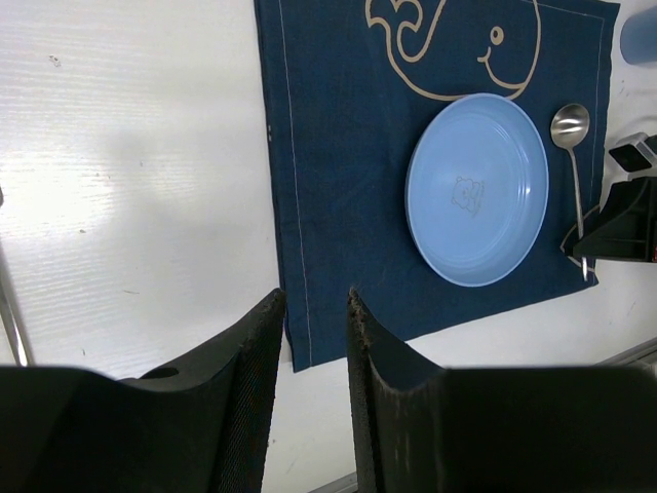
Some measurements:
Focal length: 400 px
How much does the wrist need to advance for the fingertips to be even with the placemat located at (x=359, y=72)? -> The placemat: 275 millimeters.
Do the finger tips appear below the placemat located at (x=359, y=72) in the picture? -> Yes.
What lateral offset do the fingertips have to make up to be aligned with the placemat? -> Estimate: 32 millimeters right.
